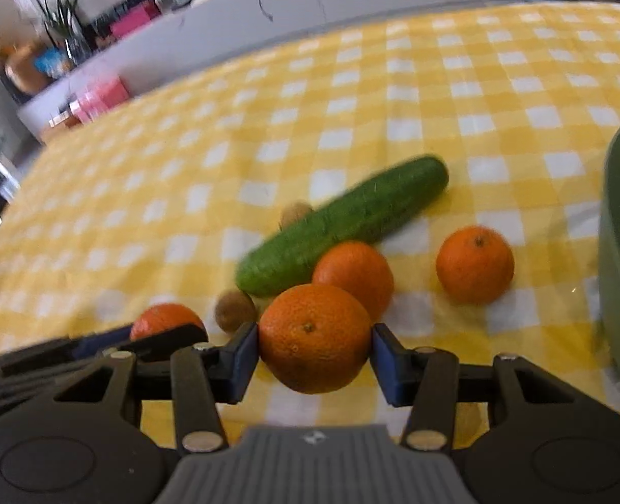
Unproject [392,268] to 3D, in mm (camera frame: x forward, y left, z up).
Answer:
(234, -51, -10)

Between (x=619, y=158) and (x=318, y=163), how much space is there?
230 millimetres

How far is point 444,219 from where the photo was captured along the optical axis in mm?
241

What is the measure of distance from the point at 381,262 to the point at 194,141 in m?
0.294

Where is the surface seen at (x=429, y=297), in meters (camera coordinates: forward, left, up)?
(0.214, -0.070, -0.027)

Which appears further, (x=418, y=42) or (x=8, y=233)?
(x=8, y=233)

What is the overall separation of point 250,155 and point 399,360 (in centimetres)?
28.8

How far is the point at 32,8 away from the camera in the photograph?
1455 mm

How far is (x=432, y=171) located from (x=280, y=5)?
1.533 metres

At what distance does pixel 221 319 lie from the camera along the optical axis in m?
0.234

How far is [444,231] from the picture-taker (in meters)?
0.236

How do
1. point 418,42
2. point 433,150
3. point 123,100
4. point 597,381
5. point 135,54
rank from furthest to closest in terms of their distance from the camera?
1. point 123,100
2. point 135,54
3. point 418,42
4. point 433,150
5. point 597,381

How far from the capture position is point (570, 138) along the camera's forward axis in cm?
24.1

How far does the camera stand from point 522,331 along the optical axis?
182 millimetres

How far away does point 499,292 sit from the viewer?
0.614 ft

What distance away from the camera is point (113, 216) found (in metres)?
0.383

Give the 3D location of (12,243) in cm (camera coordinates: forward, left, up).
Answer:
(46.5, 46.7, 0.9)

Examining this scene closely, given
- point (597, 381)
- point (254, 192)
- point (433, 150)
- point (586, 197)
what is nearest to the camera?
point (597, 381)

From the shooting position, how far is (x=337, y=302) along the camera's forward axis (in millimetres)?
130

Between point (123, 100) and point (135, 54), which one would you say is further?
point (123, 100)

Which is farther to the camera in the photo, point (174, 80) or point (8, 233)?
point (174, 80)

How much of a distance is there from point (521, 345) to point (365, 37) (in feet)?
1.367

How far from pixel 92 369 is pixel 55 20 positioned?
2420 millimetres
